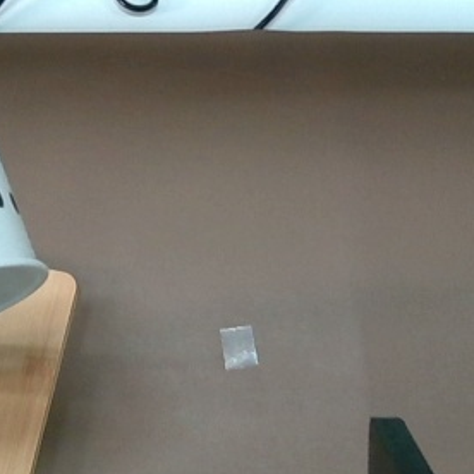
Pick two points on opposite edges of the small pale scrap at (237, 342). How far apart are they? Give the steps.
Physical size ≈ 3.1 cm
Edge pixels: (235, 326), (242, 369)
Apparent size = √((242 - 235)² + (369 - 326)²) = 44 px
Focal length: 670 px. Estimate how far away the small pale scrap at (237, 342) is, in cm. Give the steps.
Depth = focal length · physical size / apparent size = 670 · 3.1 / 44 = 47.2 cm
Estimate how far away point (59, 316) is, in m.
0.486
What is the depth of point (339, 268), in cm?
51.7
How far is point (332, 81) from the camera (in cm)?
58.7
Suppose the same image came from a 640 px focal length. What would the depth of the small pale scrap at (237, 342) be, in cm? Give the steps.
Depth = focal length · physical size / apparent size = 640 · 3.1 / 44 = 45.1 cm
